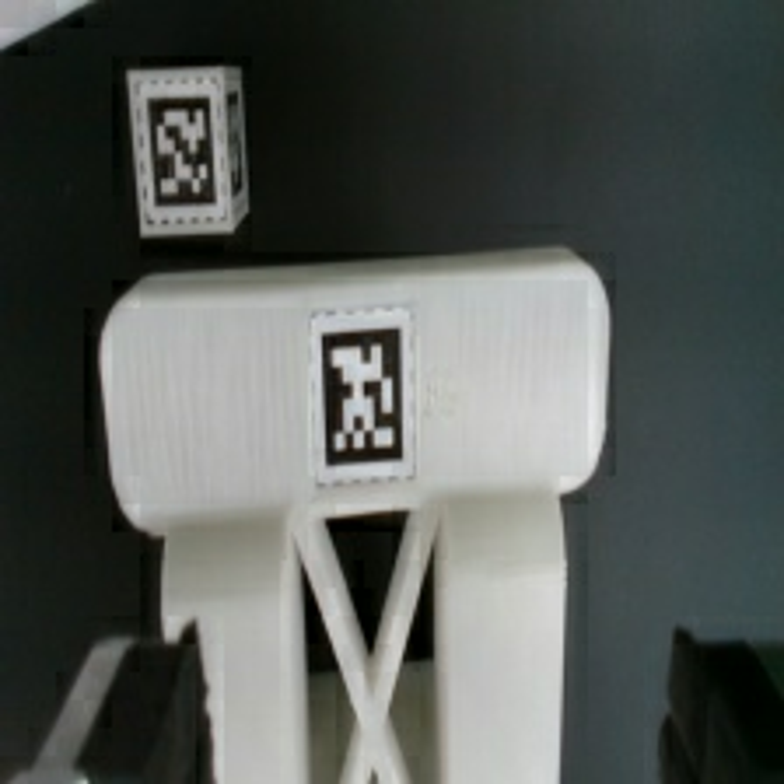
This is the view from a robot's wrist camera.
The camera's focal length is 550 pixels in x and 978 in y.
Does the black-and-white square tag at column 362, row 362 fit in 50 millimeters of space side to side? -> yes
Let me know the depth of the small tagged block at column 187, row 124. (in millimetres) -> I'd say 182 millimeters.
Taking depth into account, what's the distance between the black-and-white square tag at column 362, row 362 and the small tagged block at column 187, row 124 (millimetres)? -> It's about 87 millimeters.
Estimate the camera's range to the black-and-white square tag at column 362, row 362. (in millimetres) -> I'd estimate 138 millimeters.
